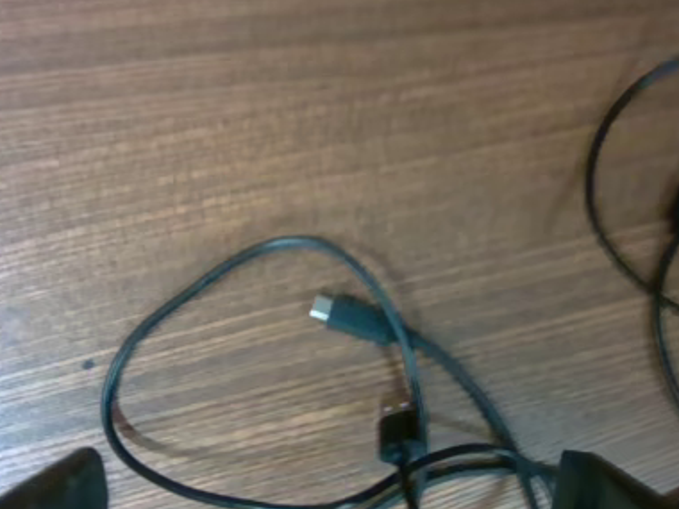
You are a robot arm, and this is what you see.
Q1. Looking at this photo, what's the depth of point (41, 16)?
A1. About 216 mm.

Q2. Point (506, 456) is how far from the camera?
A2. About 217 mm.

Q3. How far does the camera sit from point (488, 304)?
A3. About 226 mm.

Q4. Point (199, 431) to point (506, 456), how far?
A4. About 114 mm.

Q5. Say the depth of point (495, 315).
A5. About 226 mm.

